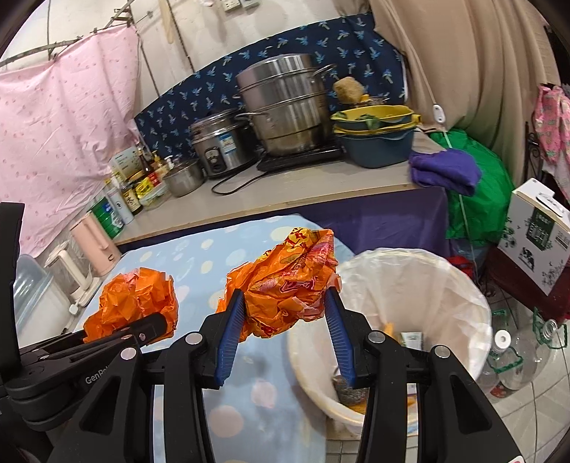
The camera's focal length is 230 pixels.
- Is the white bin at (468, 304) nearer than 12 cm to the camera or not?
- Nope.
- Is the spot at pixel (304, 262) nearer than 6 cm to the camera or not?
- Nope.
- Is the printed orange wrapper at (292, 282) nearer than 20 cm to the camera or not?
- Yep.
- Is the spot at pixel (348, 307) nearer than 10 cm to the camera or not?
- Nope.
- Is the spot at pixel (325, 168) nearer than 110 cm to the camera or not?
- Yep.
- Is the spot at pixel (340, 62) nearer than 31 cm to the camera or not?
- Nope.
